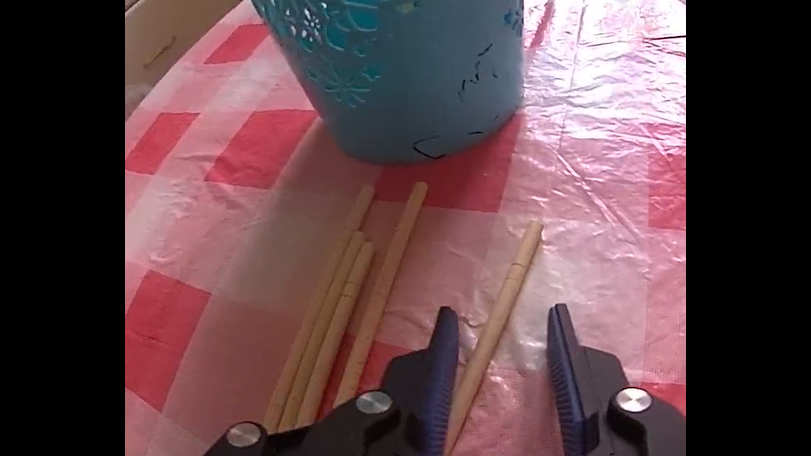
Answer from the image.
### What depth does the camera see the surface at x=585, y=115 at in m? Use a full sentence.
The distance between the lens and the surface at x=585, y=115 is 0.172 meters.

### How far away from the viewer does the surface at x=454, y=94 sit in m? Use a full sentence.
The surface at x=454, y=94 lies at roughly 0.156 meters from the camera.

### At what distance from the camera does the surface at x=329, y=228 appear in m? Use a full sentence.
The camera is separated from the surface at x=329, y=228 by 0.175 meters.

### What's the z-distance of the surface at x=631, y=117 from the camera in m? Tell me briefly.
The camera depth at the surface at x=631, y=117 is 0.164 meters.

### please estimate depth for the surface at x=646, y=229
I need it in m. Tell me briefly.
The surface at x=646, y=229 sits 0.131 meters from the camera.

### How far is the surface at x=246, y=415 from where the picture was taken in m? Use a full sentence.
The camera is separated from the surface at x=246, y=415 by 0.134 meters.

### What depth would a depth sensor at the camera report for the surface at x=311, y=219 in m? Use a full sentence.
From the look of it, the surface at x=311, y=219 is 0.181 meters from the camera.

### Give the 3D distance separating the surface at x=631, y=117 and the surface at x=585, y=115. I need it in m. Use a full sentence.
The real-world distance between the surface at x=631, y=117 and the surface at x=585, y=115 is approximately 0.021 meters.

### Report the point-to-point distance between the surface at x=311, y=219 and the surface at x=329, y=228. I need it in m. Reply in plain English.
Straight-line distance, the surface at x=311, y=219 to the surface at x=329, y=228: 0.011 meters.

